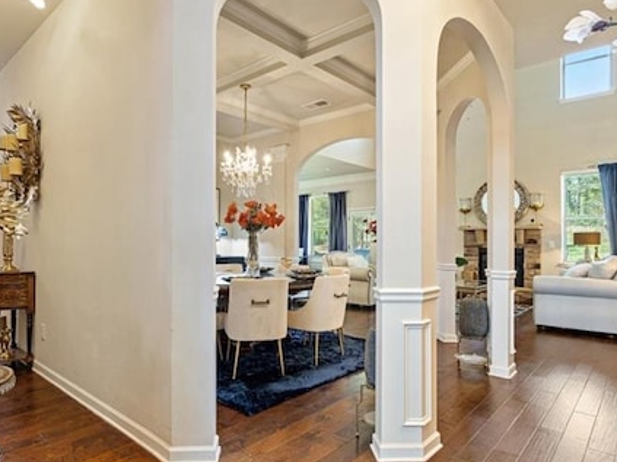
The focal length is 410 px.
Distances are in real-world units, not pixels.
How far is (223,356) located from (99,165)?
2.20 metres

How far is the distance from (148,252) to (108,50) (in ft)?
4.99

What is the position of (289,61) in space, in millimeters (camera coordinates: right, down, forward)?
(-226, -1863, 4671)

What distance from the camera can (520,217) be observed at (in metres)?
8.96

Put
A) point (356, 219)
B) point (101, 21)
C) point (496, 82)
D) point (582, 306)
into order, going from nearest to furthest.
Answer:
point (101, 21), point (496, 82), point (582, 306), point (356, 219)

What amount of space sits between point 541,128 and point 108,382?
912 cm

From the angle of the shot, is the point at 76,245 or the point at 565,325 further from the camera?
the point at 565,325

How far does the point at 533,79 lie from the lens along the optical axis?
29.0 feet

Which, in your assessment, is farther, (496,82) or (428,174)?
(496,82)

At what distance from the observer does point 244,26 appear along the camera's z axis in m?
3.96

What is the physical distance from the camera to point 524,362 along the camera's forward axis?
415 cm

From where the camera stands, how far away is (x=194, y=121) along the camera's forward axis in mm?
2209

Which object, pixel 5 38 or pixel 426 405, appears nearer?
pixel 426 405

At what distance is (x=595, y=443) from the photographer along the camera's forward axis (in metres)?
2.43

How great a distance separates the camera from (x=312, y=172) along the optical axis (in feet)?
39.8

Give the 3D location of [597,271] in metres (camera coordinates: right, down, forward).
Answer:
(3.72, 0.55, 5.52)

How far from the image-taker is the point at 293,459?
2.15 m

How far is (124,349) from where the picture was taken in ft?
8.24

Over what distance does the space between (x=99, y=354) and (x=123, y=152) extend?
1400mm

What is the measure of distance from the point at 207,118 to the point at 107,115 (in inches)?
41.3

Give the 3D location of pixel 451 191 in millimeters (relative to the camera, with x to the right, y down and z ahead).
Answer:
(1723, -465, 5150)

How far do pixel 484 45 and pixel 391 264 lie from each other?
2139mm

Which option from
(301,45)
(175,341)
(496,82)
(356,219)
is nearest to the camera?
(175,341)
